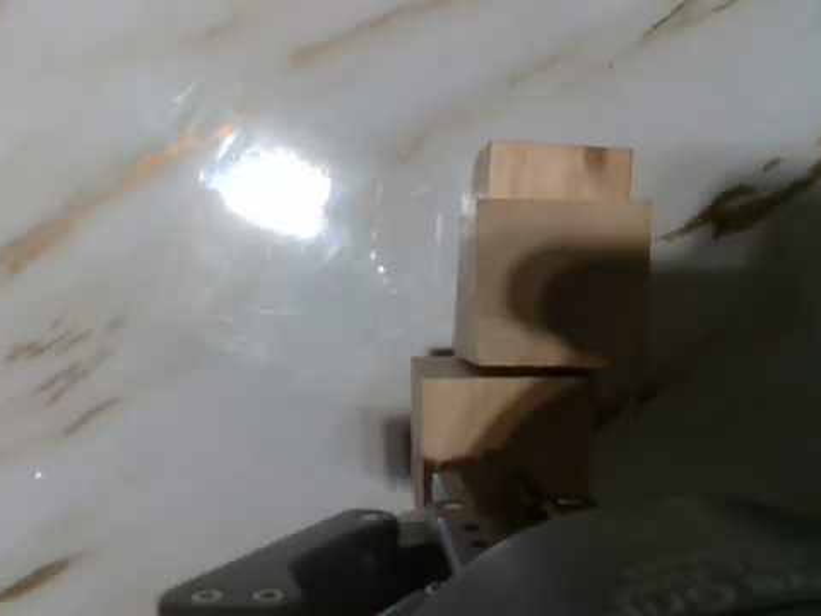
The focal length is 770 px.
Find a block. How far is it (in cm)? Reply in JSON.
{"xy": [553, 274], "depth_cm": 21.9}
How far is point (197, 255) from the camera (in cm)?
32.4
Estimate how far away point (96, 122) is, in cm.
32.0
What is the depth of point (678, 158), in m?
0.312
